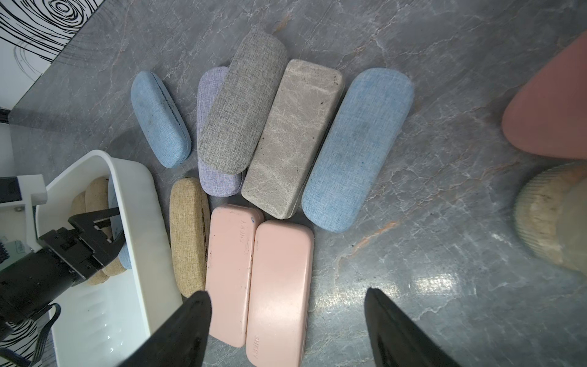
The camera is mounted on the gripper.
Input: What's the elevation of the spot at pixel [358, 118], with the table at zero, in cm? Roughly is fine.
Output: 4 centimetres
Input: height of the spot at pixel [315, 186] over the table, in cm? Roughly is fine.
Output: 4 centimetres
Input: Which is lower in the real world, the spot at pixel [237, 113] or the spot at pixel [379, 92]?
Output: the spot at pixel [379, 92]
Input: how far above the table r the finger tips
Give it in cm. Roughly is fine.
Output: 16 centimetres
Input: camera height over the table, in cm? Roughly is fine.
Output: 25 centimetres
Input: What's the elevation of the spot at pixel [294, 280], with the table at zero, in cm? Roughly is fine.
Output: 3 centimetres
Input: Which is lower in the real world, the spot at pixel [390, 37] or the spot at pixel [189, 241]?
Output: the spot at pixel [390, 37]
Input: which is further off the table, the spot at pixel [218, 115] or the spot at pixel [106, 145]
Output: the spot at pixel [218, 115]
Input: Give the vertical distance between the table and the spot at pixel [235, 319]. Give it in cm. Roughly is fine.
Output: 3 centimetres
